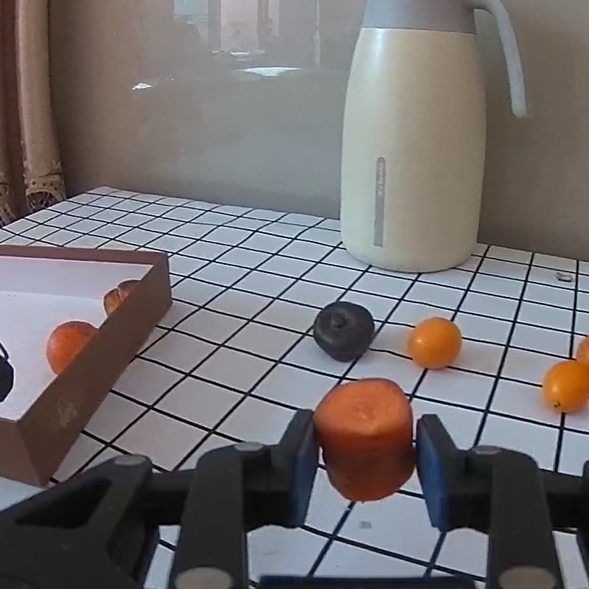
1. Teleop here, how wide is the dark fruit so I can set the jaws? (in cm) Round it. Number only.
4
2. depth check: the dark fruit vs the carrot chunk, which is farther
dark fruit
3. Can you estimate how far the carrot chunk at pixel column 366, row 436 is from the dark fruit at pixel column 344, row 330? (in cm) Round it. Number only.
24
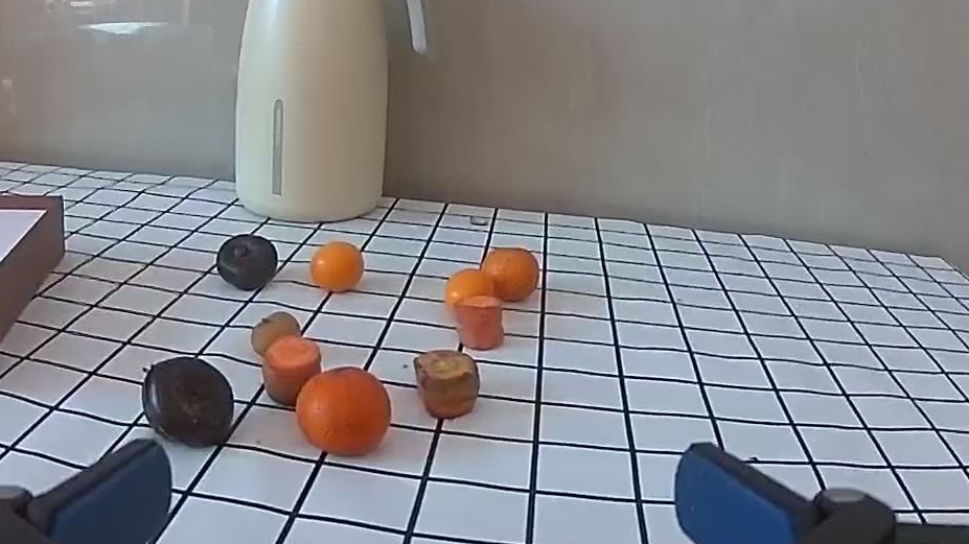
4. depth check: the desk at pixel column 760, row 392 vs the big orange, which is farther
desk
5. Can you estimate how far the desk is from the dark round fruit at pixel column 190, row 402? (in cm) Round it. Number only.
31
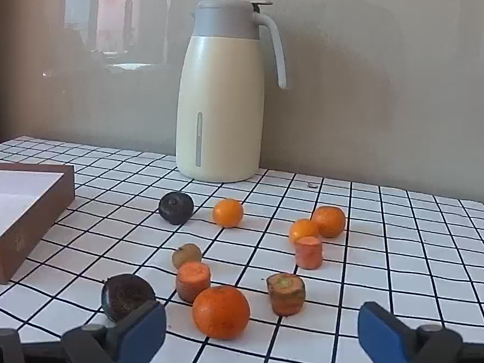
6. Can you estimate how far the small greenish-brown fruit at pixel column 185, row 254 is from the browner carrot stub at pixel column 285, row 293? (in cm) Round it. Number only.
10
